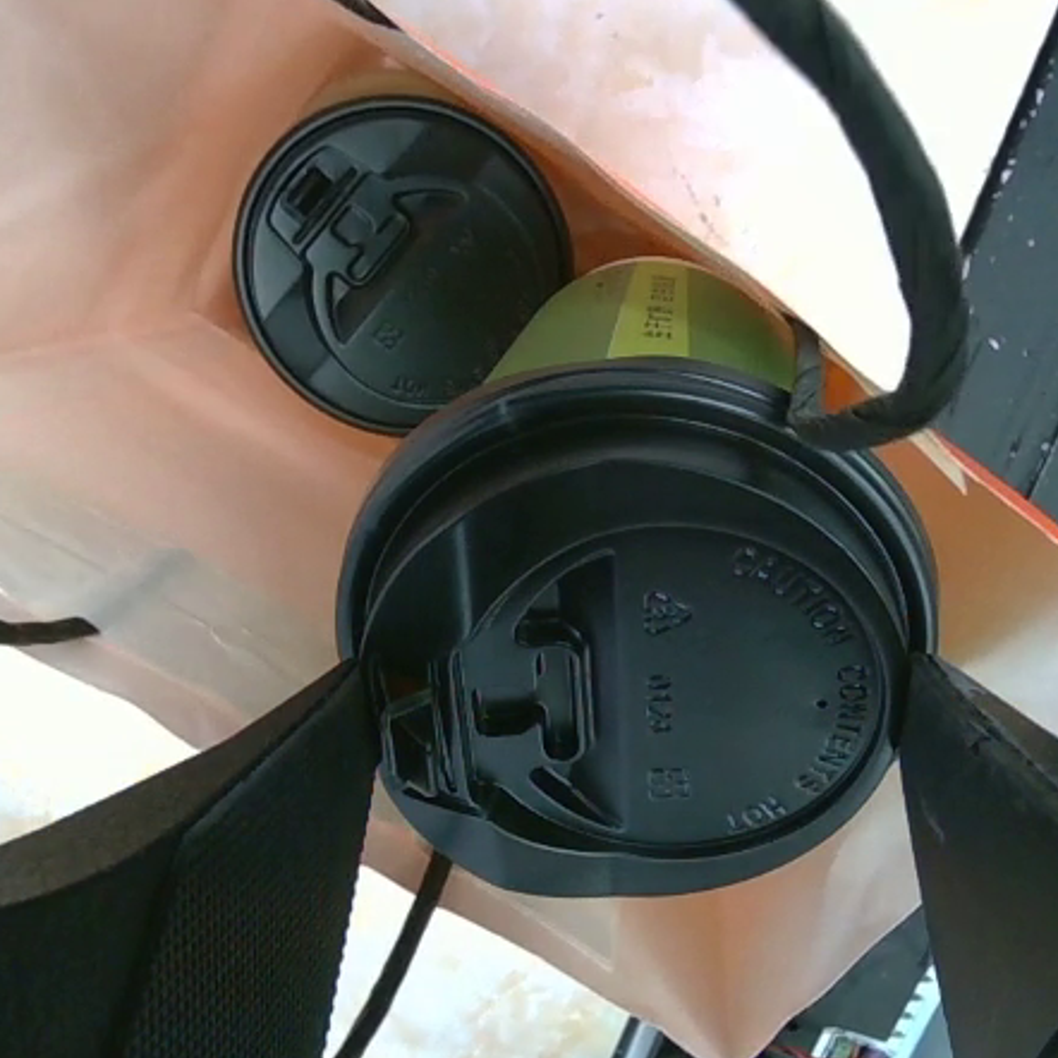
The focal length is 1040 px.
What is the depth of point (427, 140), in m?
0.262
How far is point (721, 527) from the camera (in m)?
0.132
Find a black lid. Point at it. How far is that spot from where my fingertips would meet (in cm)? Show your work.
Where the fingertips would meet: pixel (641, 683), depth ~ 14.9 cm
Black lid: pixel (635, 609), depth ~ 13.8 cm
Forward = object depth - fingertip depth = 13.8 - 14.9 = -1.1 cm
Right of the fingertips ~ -0.1 cm
Down from the fingertips ~ -1.1 cm
Distance = sqrt(forward**2 + right**2 + down**2) = sqrt((-1.1)**2 + (-0.1)**2 + (-1.1)**2) = 1.6 cm
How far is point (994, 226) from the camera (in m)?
0.397
